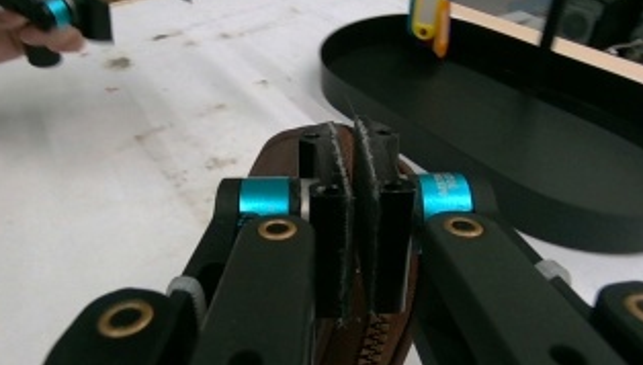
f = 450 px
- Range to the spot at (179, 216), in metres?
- The camera is 0.266 m from the spot at (179, 216).
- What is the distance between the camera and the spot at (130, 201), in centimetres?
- Roughly 27.7 cm.
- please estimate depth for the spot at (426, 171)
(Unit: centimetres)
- Looks like 29.0 cm.
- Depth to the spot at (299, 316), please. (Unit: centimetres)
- Estimated at 5.5 cm.
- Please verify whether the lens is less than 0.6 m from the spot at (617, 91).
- Yes
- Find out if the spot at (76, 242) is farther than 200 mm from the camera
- Yes
